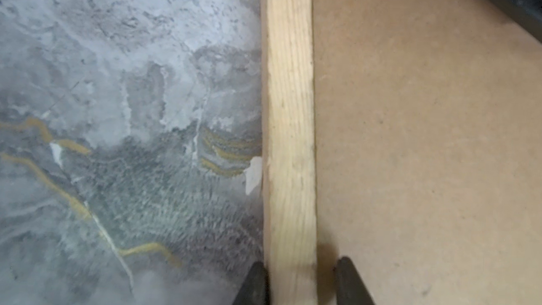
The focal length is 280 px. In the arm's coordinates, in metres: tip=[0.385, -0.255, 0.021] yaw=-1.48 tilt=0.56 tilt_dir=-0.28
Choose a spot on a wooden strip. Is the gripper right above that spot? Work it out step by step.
Wooden strip: at (288, 94)
Spot straight below the gripper: (298, 278)
Error right in the image: about -0.005 m
Error up in the image: about 0.057 m
Image right, in the arm's axes = (cos(yaw), sin(yaw)) = (cos(-1.48), sin(-1.48)) = (0.091, -0.996)
Image up, in the arm's axes = (-sin(yaw), cos(yaw)) = (0.996, 0.091)
Move = error right * image right + error up * image up = -0.005 * (0.091, -0.996) + 0.057 * (0.996, 0.091) = (0.056, 0.010) m
New position = tip + move = (0.385, -0.255) + (0.056, 0.010) = (0.441, -0.245) m
Length of the move = sqrt(0.056^2 + 0.010^2) = 0.057 m
Lined up (within 0.02 m)? 0.057 >= 0.02, so no
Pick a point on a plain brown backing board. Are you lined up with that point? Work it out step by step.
Plain brown backing board: at (515, 170)
Spot straight below the gripper: (298, 278)
Error right in the image: about 0.085 m
Error up in the image: about 0.031 m
Image right, in the arm's axes = (cos(yaw), sin(yaw)) = (cos(-1.48), sin(-1.48)) = (0.091, -0.996)
Image up, in the arm's axes = (-sin(yaw), cos(yaw)) = (0.996, 0.091)
Move = error right * image right + error up * image up = 0.085 * (0.091, -0.996) + 0.031 * (0.996, 0.091) = (0.039, -0.082) m
New position = tip + move = (0.385, -0.255) + (0.039, -0.082) = (0.424, -0.337) m
Length of the move = sqrt(0.039^2 + (-0.082)^2) = 0.091 m
Lined up (within 0.02 m)? 0.091 >= 0.02, so no
